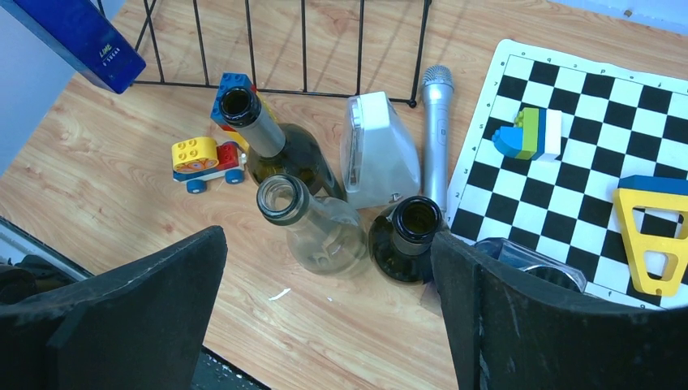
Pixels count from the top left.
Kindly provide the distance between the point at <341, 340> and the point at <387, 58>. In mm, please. 434 millimetres.
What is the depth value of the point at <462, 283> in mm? 107 millimetres.
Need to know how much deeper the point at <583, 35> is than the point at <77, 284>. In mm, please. 445 millimetres.
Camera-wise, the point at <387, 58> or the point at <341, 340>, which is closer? The point at <341, 340>.
